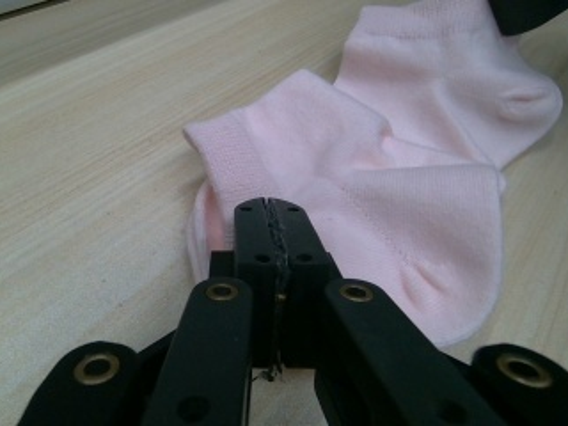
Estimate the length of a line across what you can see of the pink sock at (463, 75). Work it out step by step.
Actual size ≈ 9.5 cm
Endpoints: (348, 41), (559, 104)
Size in pixels = √((559 - 348)² + (104 - 41)²) = 220 px
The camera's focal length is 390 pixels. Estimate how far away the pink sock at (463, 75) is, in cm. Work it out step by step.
Depth = focal length × actual size / size in pixels = 390 × 9.5 / 220 = 16.8 cm
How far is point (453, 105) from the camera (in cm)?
16.2
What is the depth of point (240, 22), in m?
0.203
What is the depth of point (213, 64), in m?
0.179
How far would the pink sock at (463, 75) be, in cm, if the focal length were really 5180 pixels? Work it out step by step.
Depth = focal length × actual size / size in pixels = 5180 × 9.5 / 220 = 223.7 cm
